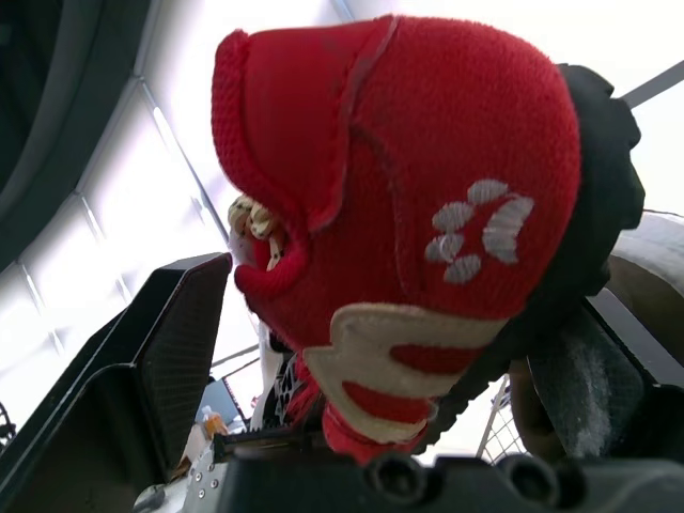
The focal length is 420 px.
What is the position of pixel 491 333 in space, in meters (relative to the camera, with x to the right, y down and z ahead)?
(0.024, 0.013, 0.070)

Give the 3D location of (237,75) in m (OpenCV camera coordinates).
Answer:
(-0.017, -0.029, 0.066)

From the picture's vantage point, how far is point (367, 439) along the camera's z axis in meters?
0.097

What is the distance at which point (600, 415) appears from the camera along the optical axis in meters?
0.068

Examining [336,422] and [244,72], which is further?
[336,422]

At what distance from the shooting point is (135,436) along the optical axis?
0.065 m

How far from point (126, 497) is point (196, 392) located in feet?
0.065

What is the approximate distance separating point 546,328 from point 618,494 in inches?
1.38

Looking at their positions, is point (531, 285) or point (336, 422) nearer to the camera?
point (531, 285)

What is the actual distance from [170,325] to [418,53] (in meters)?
0.057

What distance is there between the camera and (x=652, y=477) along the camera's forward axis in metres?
0.047

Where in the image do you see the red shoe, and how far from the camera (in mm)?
(428, 160), 56 mm

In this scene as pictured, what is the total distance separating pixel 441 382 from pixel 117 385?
0.176 feet

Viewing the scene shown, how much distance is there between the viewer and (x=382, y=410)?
0.085 m

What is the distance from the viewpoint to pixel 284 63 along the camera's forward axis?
0.062 m

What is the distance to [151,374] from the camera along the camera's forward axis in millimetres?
64

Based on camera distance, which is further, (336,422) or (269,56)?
(336,422)

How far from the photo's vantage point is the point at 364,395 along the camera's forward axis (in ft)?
0.266
